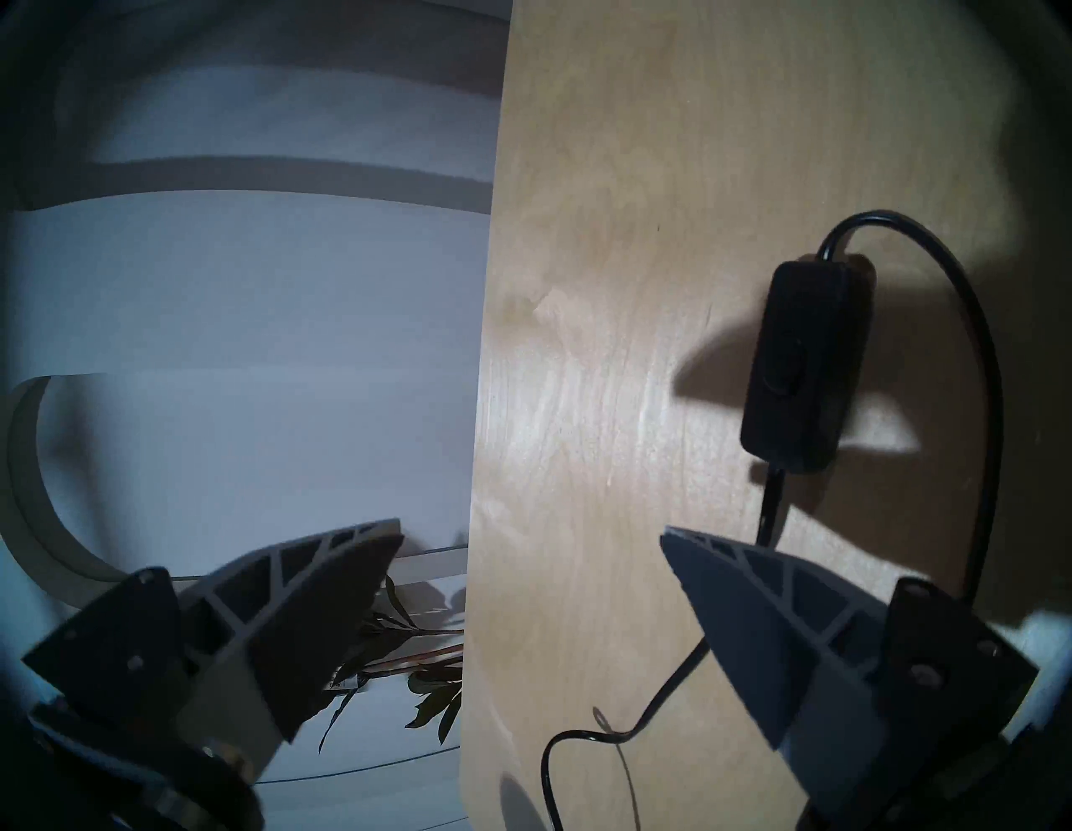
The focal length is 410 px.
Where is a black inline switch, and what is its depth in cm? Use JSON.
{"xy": [817, 316], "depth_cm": 9.9}
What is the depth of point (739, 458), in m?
0.142
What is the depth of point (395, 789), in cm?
176.5
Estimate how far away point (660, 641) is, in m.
0.181
